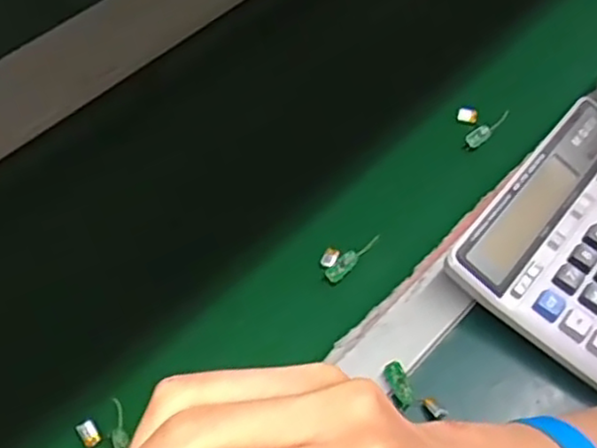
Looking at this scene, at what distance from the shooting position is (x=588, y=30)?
729 millimetres

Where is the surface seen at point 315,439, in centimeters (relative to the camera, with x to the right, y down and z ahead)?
(0.5, 5.7, 18.2)

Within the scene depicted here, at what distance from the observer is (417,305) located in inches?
18.32

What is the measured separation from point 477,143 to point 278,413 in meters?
0.41

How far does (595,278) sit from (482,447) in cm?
24.2

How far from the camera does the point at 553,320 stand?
425mm

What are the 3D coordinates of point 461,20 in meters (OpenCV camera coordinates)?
(0.244, -0.302, 1.049)

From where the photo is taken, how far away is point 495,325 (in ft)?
1.48

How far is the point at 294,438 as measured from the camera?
0.603ft

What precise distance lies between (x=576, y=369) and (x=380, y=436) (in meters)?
0.28

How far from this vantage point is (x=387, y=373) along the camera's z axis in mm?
434

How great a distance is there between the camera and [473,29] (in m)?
1.04

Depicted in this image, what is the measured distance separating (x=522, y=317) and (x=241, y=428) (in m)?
0.29

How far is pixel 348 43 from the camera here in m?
1.17

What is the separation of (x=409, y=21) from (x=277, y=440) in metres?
1.01

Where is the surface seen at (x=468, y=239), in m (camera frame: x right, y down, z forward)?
(0.110, 0.010, 0.445)

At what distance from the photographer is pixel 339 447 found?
177mm
